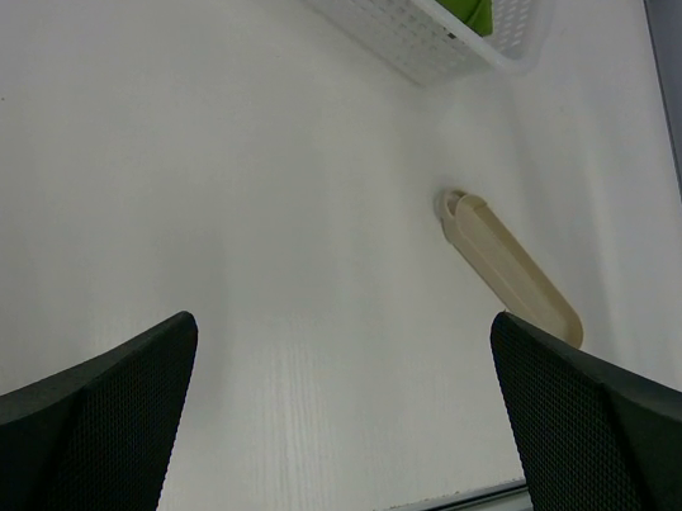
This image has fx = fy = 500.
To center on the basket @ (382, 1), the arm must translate right.
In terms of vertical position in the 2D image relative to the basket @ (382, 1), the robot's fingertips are further down.
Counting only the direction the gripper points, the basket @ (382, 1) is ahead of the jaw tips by 0.315 meters.
